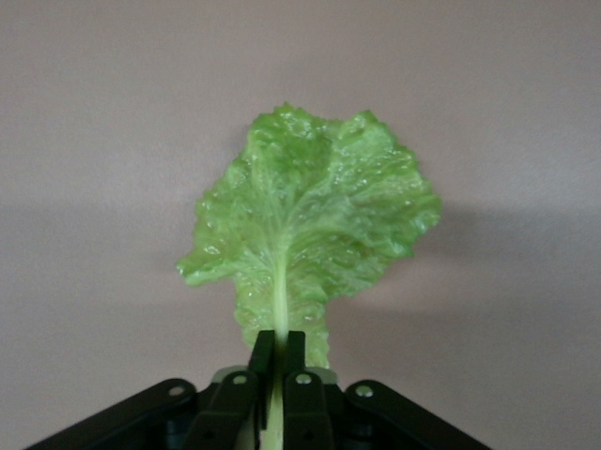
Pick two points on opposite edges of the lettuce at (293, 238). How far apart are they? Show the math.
True span ≈ 11.5 cm
Edges: (234, 315), (383, 123)
Span in pixels = √((383 − 234)² + (315 − 123)²) = 243 px
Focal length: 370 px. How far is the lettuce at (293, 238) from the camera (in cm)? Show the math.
Distance = focal length × true span / span in pixels = 370 × 11.5 / 243 = 17.5 cm
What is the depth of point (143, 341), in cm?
23.4
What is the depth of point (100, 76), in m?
0.226
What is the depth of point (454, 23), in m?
0.213
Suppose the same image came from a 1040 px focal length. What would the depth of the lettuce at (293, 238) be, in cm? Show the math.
Distance = focal length × true span / span in pixels = 1040 × 11.5 / 243 = 49.2 cm
